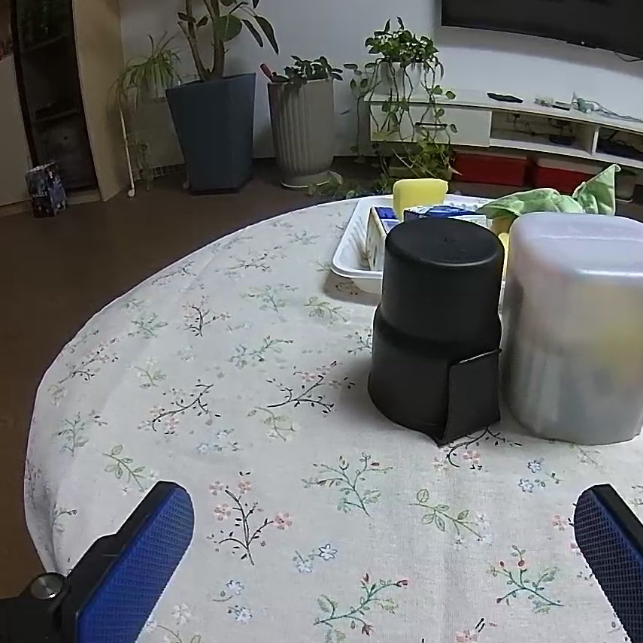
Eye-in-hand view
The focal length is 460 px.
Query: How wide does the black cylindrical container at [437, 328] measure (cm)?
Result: 7.5 centimeters
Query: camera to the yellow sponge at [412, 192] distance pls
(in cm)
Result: 47.1 centimeters
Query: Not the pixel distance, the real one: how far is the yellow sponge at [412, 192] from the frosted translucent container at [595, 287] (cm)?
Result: 29.6 centimeters
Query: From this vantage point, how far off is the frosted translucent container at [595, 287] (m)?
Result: 0.221 meters
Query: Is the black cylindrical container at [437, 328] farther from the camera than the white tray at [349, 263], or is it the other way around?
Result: The white tray
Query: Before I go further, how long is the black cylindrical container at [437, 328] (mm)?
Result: 135 millimeters
